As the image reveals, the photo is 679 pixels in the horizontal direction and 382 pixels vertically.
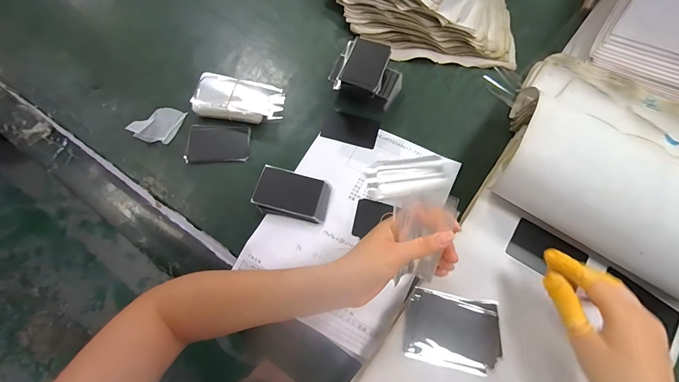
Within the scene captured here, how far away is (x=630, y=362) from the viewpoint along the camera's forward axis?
24.8 cm

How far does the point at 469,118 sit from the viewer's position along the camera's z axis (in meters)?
0.501

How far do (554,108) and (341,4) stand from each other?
1.321 feet

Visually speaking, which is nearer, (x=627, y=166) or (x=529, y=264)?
(x=627, y=166)

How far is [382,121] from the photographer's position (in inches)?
19.96

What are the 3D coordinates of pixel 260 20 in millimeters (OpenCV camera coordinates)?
(-139, -300, 571)

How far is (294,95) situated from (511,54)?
15.27 inches

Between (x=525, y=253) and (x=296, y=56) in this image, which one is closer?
(x=525, y=253)

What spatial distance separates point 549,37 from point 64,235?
1613 mm

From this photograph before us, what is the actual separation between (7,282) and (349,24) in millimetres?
1402

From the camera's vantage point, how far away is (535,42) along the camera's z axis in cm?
58.6

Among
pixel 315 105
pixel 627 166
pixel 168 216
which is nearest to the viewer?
pixel 627 166

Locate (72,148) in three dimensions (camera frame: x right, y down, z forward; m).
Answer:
(-0.396, -0.063, 0.481)

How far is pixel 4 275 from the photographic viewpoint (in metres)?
1.092

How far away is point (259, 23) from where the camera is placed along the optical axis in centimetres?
56.8

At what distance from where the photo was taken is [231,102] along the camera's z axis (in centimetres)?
48.3

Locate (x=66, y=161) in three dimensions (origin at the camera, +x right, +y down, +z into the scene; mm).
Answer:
(-405, -43, 481)

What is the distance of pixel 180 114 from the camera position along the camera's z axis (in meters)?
0.499

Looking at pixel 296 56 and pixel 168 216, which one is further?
pixel 296 56

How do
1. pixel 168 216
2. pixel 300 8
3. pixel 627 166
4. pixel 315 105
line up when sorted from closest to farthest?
pixel 627 166 → pixel 168 216 → pixel 315 105 → pixel 300 8

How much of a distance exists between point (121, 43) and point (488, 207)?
61.7cm

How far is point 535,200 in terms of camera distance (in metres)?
0.357

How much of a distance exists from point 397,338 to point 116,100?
1.779 ft
